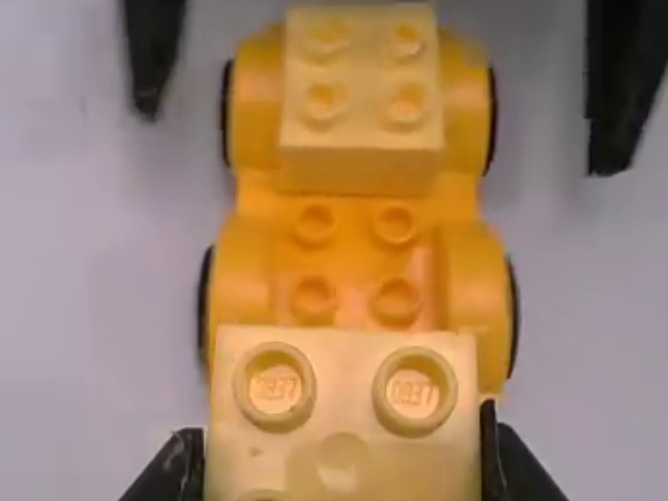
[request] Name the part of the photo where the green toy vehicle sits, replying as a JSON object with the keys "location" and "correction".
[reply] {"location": "center", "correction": "The toy vehicle is yellow-orange, not green."}
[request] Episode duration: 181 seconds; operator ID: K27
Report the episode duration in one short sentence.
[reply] The episode duration is 181 seconds.
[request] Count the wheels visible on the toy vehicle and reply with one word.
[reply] Four
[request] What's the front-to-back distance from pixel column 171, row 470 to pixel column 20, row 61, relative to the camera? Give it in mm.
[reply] 117 mm.
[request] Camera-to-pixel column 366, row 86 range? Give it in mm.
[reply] 147 mm.
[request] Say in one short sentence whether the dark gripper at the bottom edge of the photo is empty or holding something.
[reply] The gripper at the bottom edge is holding a block.
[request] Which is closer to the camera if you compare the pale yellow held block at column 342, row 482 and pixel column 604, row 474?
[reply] The pale yellow held block at column 342, row 482.
